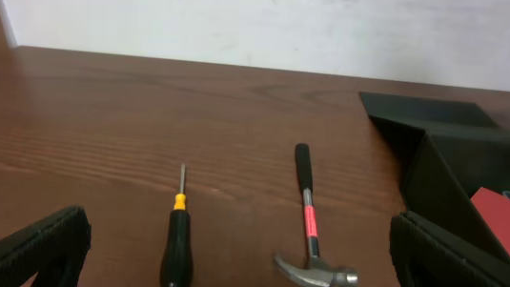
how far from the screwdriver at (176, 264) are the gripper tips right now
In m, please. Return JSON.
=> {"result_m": 0.175}
